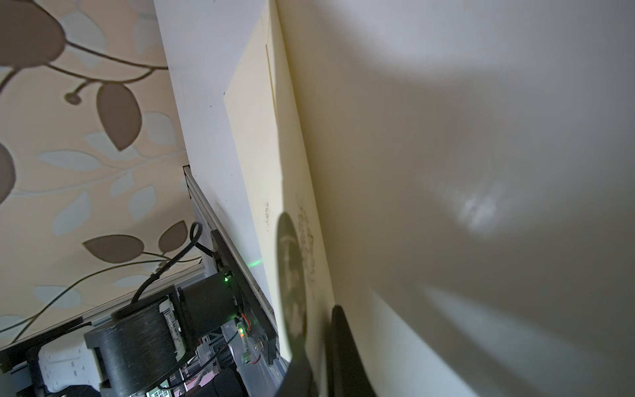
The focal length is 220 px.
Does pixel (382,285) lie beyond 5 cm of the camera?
Yep
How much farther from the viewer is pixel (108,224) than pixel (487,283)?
by 39.9 cm
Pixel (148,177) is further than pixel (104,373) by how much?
Around 23.7 cm, I think.
